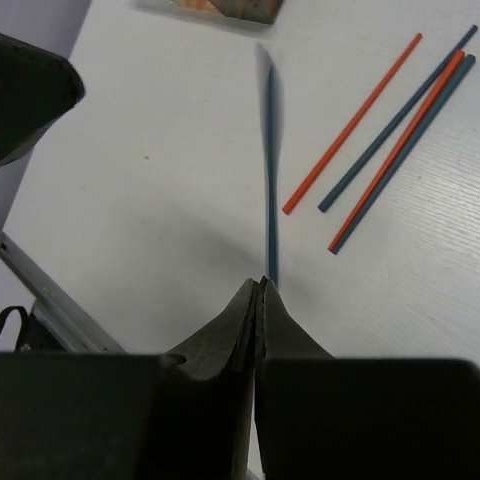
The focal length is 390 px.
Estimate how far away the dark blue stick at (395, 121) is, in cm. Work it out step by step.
Real span ≈ 18.6 cm
Opposite edges: (321, 209), (476, 26)
Span in pixels = √((476 − 321)² + (209 − 26)²) = 240 px
Distance from the camera = focal length × real span ÷ span in pixels = 390 × 18.6 ÷ 240 = 30.2 cm
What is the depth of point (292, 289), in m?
0.351
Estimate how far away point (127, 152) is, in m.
0.491
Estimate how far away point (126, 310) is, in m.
0.453
